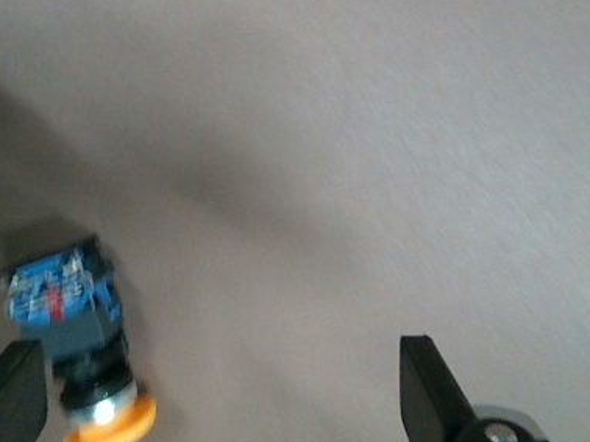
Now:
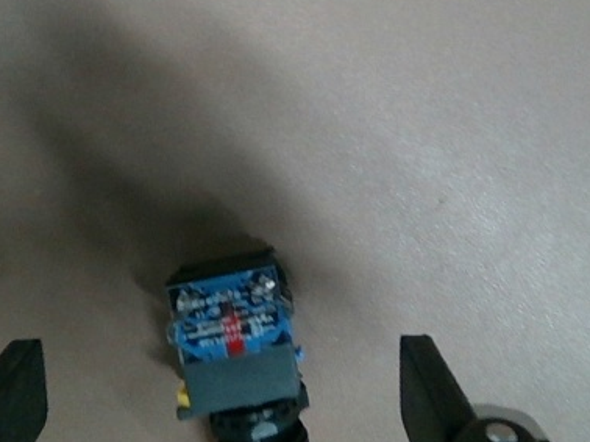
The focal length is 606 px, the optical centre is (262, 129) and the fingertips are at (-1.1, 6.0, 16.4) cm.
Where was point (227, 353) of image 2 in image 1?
[50, 320]
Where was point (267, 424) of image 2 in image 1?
[89, 364]
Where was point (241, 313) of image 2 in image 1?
[55, 290]
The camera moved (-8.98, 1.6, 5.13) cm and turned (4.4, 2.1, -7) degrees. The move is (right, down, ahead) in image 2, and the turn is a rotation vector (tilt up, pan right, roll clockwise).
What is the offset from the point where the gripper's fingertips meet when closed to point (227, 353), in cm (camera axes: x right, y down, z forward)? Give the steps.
Match in image 1: (50, 320)
Lens distortion: small
Without the rotation = (50, 320) rotated by (-4.4, -2.1, 7) degrees = (-7, 345)
Parallax in x = -7 - 227 = -234 px
Pixels from centre = -7 - 262 = -269 px
Depth = (focal length * move right - pixels from centre * move ahead) / parallax = (606 * (-8.98) - (-269) * 5.13) / (-234) = (-5441.88 - (-1379.97)) / (-234) = -4061.91 / (-234) = 17.4 cm
Right of the camera = (x - centre x) * depth / focal length = (227 - 262) * 17.4 / 606 = -1.0 cm
Down from the camera = (y - centre y) * depth / focal length = (353 - 129) * 17.4 / 606 = 6.4 cm
Offset = (right, down, depth) - fingertips = (-1.0, 6.4, 17.4) - (-1.1, 6.0, 16.4) = (0.1, 0.4, 1.0) cm
Between the fingers? maybe
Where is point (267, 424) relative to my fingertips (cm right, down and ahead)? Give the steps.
Match in image 1: (89, 364)
Lens distortion: small
Without the rotation = (89, 364) rotated by (-4.4, -2.1, 7) degrees = (27, 397)
Parallax in x = 27 - 267 = -240 px
Pixels from centre = 27 - 262 = -235 px
Depth = (focal length * move right - pixels from centre * move ahead) / parallax = (606 * (-8.98) - (-235) * 5.13) / (-240) = (-5441.88 - (-1205.55)) / (-240) = -4236.33 / (-240) = 17.7 cm
Right of the camera = (x - centre x) * depth / focal length = (267 - 262) * 17.7 / 606 = 0.1 cm
Down from the camera = (y - centre y) * depth / focal length = (424 - 129) * 17.7 / 606 = 8.6 cm
Offset = (right, down, depth) - fingertips = (0.1, 8.6, 17.7) - (-1.1, 6.0, 16.4) = (1.2, 2.6, 1.3) cm
Between the fingers? no
